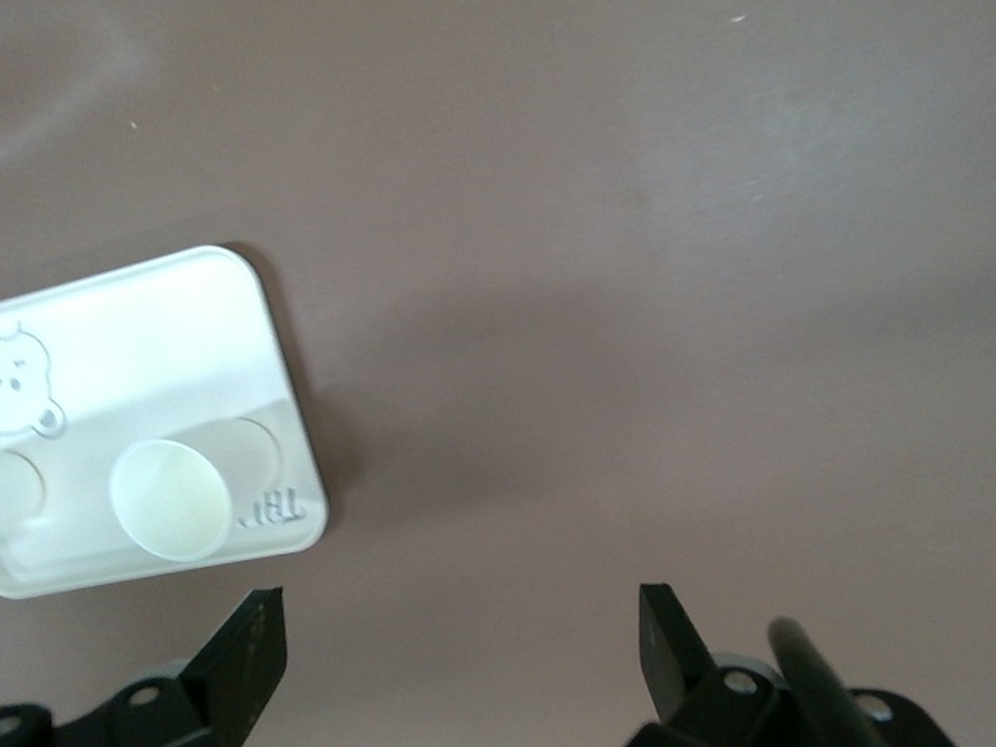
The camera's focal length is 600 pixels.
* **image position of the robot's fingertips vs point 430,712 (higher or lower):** higher
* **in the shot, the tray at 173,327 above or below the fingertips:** above
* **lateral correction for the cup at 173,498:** left
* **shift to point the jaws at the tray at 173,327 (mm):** 213 to the left, 64 up
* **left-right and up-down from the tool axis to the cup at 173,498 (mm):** 184 to the left, 36 down
